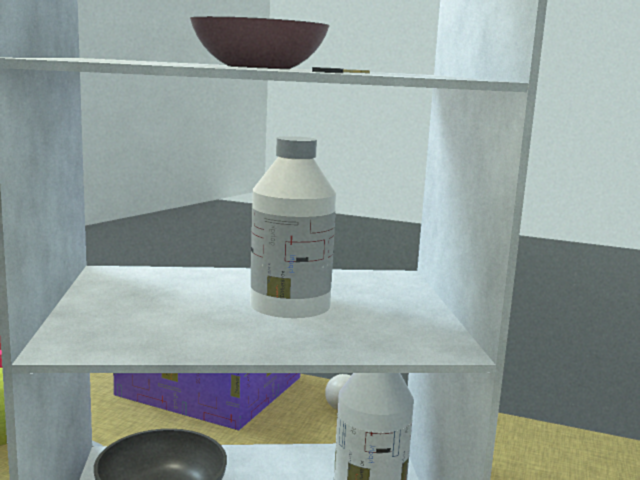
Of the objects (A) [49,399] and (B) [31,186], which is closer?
(B) [31,186]

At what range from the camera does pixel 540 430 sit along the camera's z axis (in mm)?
756

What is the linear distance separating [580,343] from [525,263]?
122.4cm

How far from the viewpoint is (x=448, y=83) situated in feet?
1.351

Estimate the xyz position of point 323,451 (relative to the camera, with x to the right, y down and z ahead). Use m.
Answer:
(0.003, 0.204, 0.684)

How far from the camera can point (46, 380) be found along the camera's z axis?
504 millimetres

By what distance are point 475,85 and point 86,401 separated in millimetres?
446

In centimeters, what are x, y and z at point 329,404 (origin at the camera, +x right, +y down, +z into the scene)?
(1.0, 17.8, 77.1)

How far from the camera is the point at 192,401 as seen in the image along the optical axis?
0.741 meters

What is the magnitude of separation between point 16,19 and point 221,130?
200.09 inches

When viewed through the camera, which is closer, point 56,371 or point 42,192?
point 56,371

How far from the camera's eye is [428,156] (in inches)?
24.96

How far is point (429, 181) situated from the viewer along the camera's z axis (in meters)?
0.629

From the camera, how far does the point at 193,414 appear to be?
74.4 centimetres

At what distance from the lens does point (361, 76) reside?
0.405 metres

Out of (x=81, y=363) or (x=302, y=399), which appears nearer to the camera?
(x=81, y=363)

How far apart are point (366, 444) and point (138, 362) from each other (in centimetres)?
20.5

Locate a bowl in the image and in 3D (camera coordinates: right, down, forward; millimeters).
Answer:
[259,40], at (-39, -129, 459)
